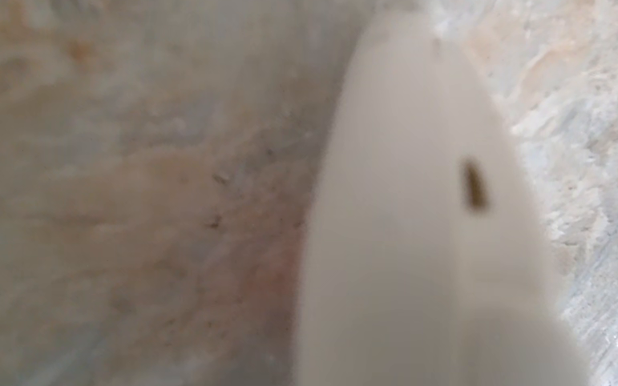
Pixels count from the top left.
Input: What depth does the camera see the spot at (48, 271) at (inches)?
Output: It's 2.4 inches away.
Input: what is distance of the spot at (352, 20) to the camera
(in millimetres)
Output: 64 millimetres from the camera.
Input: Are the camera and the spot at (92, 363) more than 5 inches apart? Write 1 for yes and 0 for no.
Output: 0
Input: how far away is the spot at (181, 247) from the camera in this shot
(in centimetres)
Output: Roughly 6.9 centimetres.
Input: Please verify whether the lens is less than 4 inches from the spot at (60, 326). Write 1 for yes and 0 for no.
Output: 1
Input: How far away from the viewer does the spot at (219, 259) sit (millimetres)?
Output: Approximately 73 millimetres.
